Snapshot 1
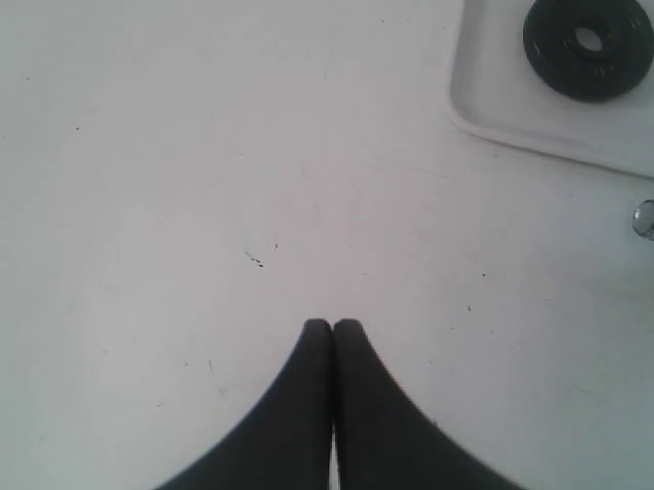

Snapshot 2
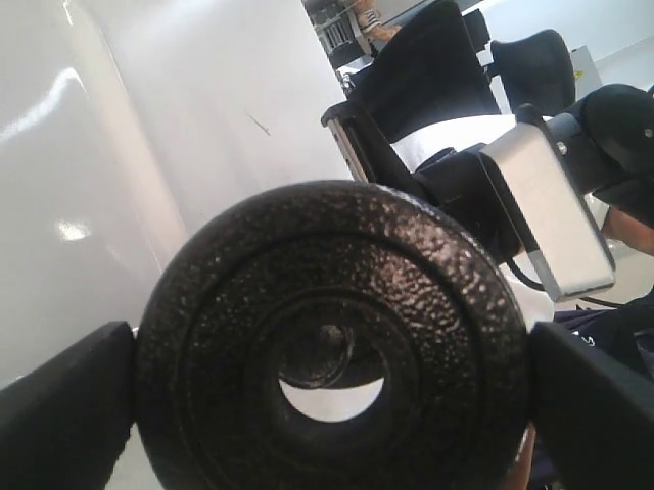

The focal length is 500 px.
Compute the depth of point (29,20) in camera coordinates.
~24.6 cm
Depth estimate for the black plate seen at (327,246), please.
~11.3 cm
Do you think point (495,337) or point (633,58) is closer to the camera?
point (495,337)
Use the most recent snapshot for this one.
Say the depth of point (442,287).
~11.2 cm
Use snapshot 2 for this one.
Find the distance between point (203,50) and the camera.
~41.2 cm
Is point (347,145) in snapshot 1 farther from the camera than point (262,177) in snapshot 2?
no
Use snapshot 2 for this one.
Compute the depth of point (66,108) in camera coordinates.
~24.7 cm
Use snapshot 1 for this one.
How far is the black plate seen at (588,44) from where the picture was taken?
~37.3 cm
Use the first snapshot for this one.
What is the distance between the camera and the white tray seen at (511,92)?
~37.0 cm
